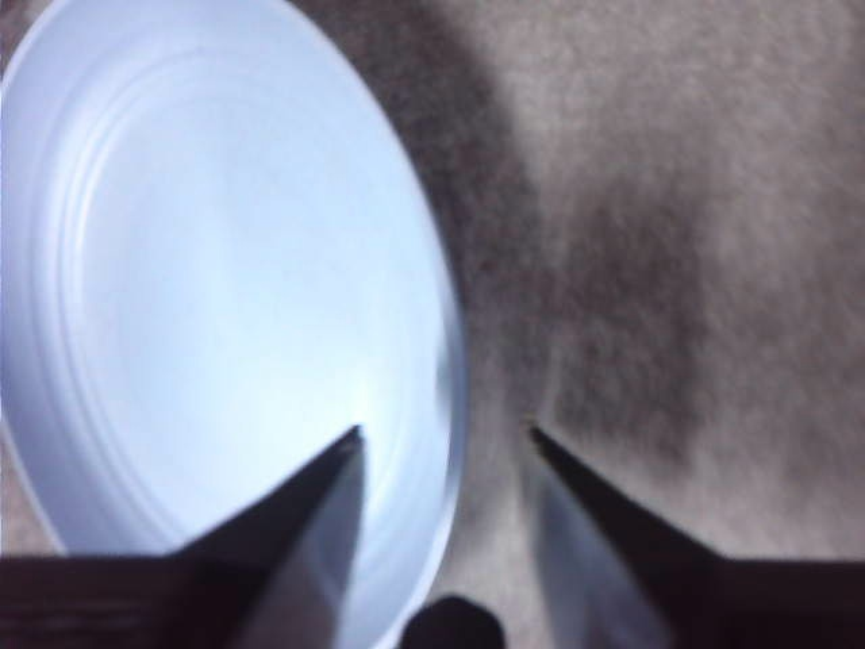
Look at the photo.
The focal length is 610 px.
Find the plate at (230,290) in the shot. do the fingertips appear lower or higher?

Lower.

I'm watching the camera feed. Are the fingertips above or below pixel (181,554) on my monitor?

Above.

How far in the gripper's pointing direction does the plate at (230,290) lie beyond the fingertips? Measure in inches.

2.6in.

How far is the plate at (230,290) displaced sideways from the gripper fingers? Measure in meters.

Left 0.063m.

